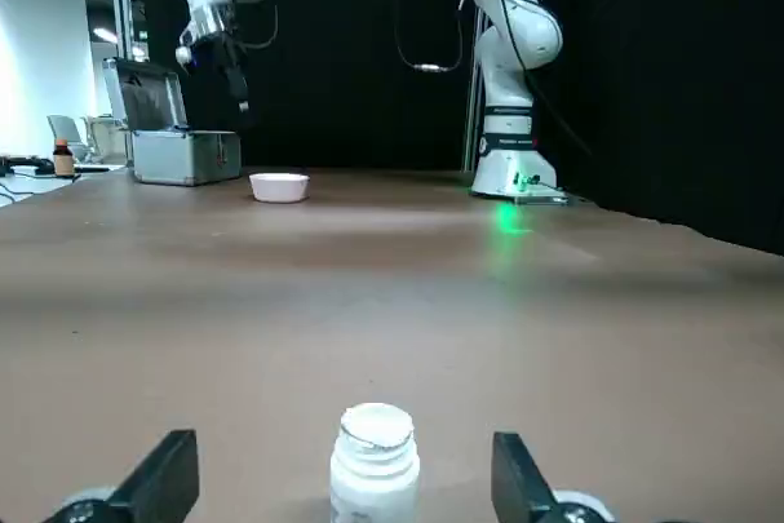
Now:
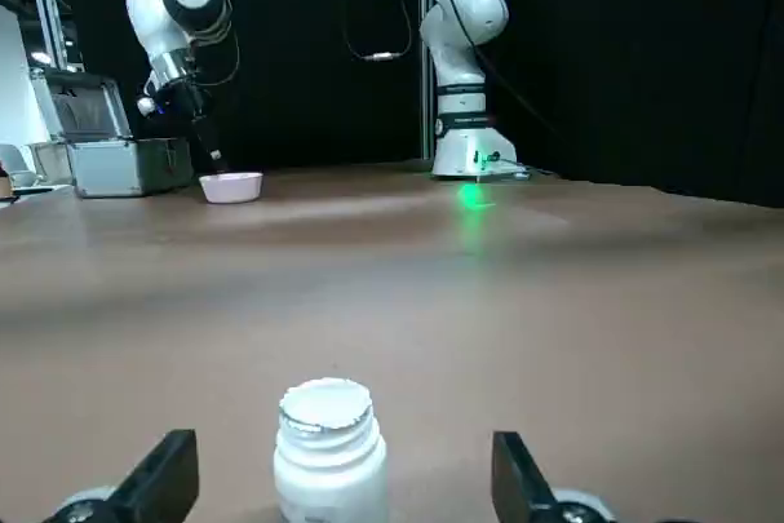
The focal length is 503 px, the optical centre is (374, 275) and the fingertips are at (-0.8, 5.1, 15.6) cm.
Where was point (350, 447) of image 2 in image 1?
[392, 462]
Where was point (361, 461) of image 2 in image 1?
[400, 474]
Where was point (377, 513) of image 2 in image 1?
[408, 515]
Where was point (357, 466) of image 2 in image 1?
[396, 478]
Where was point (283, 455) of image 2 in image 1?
[340, 461]
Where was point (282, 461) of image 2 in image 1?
[338, 466]
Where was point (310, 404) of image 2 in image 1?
[366, 424]
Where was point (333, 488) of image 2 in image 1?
[376, 492]
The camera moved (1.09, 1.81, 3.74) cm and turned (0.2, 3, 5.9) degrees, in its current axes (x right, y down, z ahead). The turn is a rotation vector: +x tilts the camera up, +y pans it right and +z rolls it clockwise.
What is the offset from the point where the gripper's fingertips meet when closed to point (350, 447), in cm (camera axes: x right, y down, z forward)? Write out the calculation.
Same point in image 1: (392, 462)
Lens distortion: small
Without the rotation = (392, 462) rotated by (-0.2, -3, -5.9) degrees = (385, 462)
Parallax in x = 385 - 350 = 35 px
Pixels from centre = 385 - 374 = 11 px
Depth = (focal length · move right - pixels from centre · move ahead) / parallax = (503 · 1.09 - 11 · 3.74) / 35 = (548.27 - 41.14) / 35 = 507.13 / 35 = 14.5 cm
Right of the camera = (x - centre x) · depth / focal length = (350 - 374) · 14.5 / 503 = -0.7 cm
Down from the camera = (y - centre y) · depth / focal length = (447 - 275) · 14.5 / 503 = 5.0 cm
From the fingertips = (right, down, depth) - fingertips = (-0.7, 5.0, 14.5) - (-0.8, 5.1, 15.6) = (0.1, -0.1, -1.1) cm
Would closing now pinch that exact spot? yes
